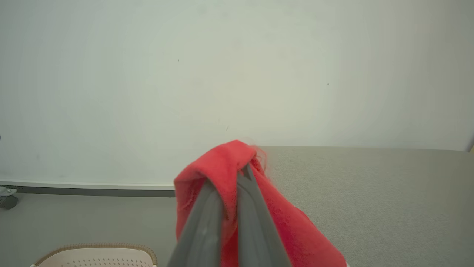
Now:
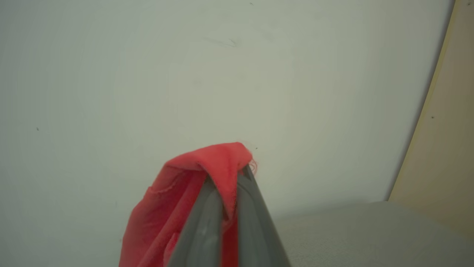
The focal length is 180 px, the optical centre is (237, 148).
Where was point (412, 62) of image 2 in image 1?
out of view
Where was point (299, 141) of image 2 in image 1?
[353, 79]
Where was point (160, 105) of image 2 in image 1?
[244, 49]
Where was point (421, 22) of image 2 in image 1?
out of view
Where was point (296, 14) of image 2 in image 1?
out of view
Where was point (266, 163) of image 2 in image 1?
[323, 99]
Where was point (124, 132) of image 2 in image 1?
[219, 71]
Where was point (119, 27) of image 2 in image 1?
out of view
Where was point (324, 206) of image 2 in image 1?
[377, 145]
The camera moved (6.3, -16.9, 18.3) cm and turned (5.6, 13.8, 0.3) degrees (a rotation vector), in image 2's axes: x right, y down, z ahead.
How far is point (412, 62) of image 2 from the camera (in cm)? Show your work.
Same point in image 1: out of view, so can't triangulate
Depth by eye ~ 57.5 cm
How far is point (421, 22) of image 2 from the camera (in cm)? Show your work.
Same point in image 1: out of view, so can't triangulate
Depth by eye ~ 53.2 cm
